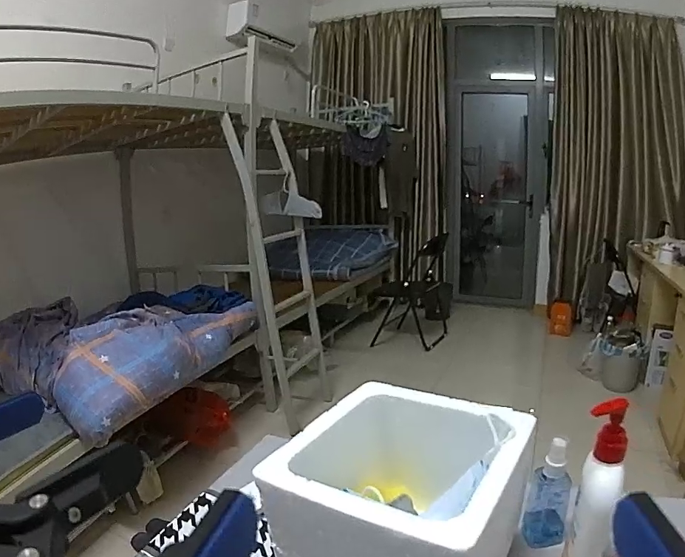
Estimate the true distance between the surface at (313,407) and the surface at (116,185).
~1.72 metres
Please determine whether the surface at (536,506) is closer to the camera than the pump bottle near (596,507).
Nope
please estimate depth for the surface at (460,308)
~3.88 metres
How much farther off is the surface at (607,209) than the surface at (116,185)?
~0.76 metres
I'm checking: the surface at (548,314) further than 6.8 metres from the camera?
Nope
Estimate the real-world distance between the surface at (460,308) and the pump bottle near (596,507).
~3.70 metres
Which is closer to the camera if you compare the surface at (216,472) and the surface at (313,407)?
The surface at (216,472)
